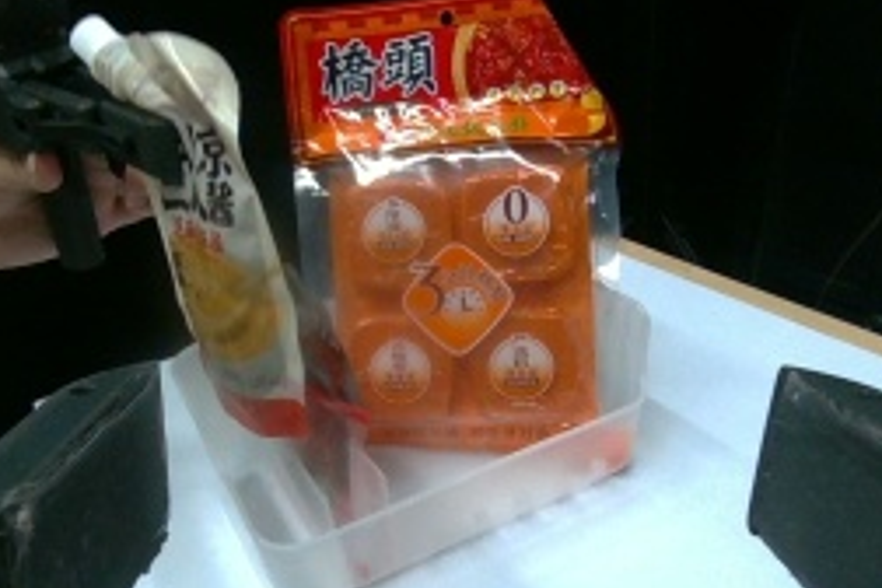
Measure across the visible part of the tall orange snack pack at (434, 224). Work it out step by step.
Physical size ~ 17.7 cm
Endpoints: (303, 236), (613, 208)
Size in pixels = sqrt((613 - 303)**2 + (236 - 208)**2) = 311 px
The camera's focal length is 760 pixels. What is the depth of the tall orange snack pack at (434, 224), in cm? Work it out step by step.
Depth = focal length * physical size / size in pixels = 760 * 17.7 / 311 = 43.3 cm
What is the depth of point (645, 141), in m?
1.544
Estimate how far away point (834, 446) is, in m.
0.074
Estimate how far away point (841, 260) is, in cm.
148.6
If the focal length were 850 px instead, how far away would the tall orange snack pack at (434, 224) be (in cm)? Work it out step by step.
Depth = focal length * physical size / size in pixels = 850 * 17.7 / 311 = 48.4 cm
